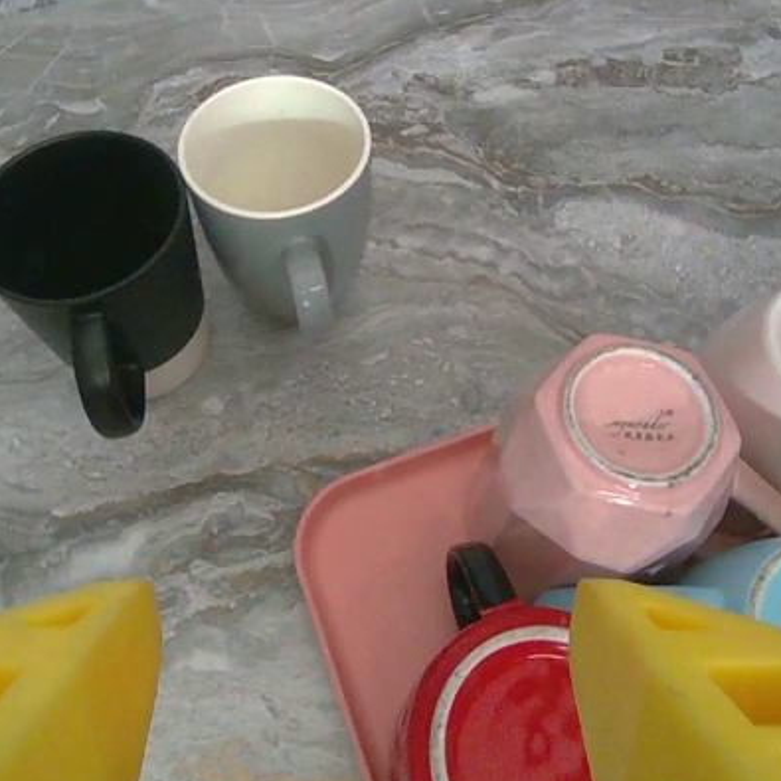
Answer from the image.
The estimate for the length of the black mug at 78,230 is 4.8 inches.
The black mug at 78,230 has a depth from the camera of 13.7 inches.
The black mug at 78,230 measures 3.1 inches across.
The red mug at 491,726 sits 8.6 inches from the camera.
